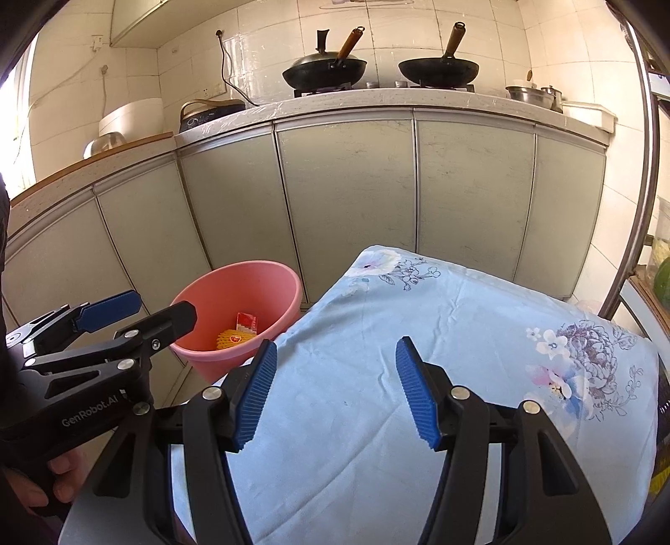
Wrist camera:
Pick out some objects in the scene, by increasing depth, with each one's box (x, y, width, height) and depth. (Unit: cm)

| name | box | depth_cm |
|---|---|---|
| yellow snack package | [216, 329, 40, 21] | 40.7 |
| pink plastic bucket | [170, 261, 132, 121] | 46.1 |
| red box | [236, 312, 22, 23] | 46.8 |
| black wok | [399, 22, 80, 66] | 60.1 |
| metal pot | [283, 26, 84, 66] | 66.4 |

